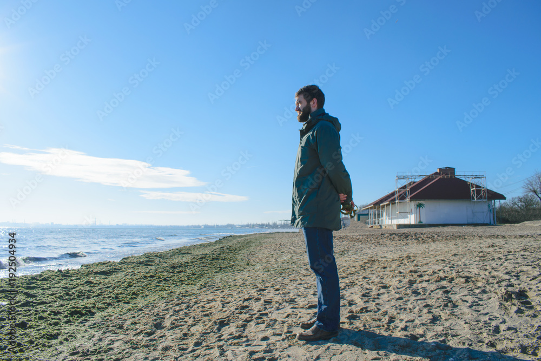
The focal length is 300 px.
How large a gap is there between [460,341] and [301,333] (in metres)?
1.15

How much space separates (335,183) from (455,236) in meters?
12.2

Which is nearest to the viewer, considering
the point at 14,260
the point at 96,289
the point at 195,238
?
the point at 14,260

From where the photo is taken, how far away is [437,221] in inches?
1069

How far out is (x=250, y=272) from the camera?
6285mm

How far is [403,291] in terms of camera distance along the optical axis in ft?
11.1

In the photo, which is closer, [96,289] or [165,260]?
[96,289]

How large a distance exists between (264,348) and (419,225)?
26.5 metres

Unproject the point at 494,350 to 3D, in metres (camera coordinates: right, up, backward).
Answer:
(1.50, -1.14, -1.98)

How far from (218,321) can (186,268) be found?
474 centimetres

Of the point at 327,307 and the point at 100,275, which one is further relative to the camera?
the point at 100,275

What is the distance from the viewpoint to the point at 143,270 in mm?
6969

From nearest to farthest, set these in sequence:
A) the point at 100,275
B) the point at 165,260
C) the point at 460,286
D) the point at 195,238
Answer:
the point at 460,286 < the point at 100,275 < the point at 165,260 < the point at 195,238

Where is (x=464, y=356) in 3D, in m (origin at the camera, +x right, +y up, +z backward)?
(1.26, -1.14, -1.91)

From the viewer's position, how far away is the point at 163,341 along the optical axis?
105 inches

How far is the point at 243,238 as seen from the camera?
25922mm

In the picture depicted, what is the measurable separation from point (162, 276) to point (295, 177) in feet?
15.6

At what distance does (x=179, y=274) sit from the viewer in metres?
6.49

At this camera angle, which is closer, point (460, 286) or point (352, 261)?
point (460, 286)

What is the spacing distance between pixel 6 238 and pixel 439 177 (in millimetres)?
47351

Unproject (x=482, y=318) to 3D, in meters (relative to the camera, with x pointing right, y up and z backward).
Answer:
(1.78, -1.16, -2.49)

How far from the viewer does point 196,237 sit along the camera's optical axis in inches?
1459

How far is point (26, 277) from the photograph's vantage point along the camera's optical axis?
19.0ft
